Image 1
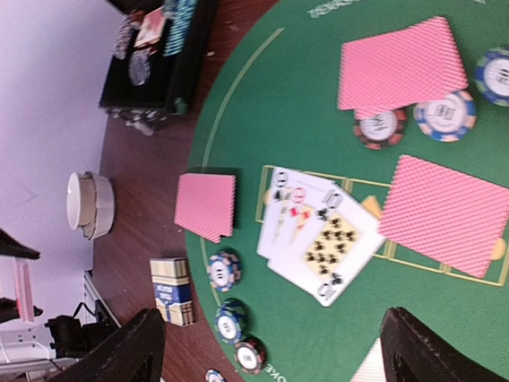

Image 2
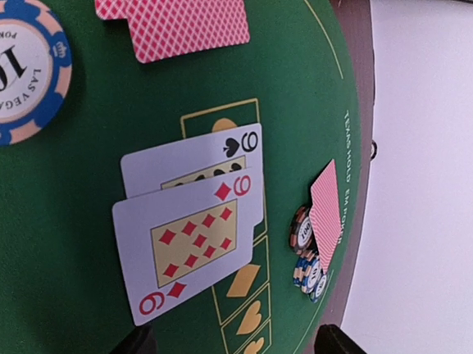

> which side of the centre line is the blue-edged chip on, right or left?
Left
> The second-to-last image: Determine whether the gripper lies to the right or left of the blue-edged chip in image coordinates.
Left
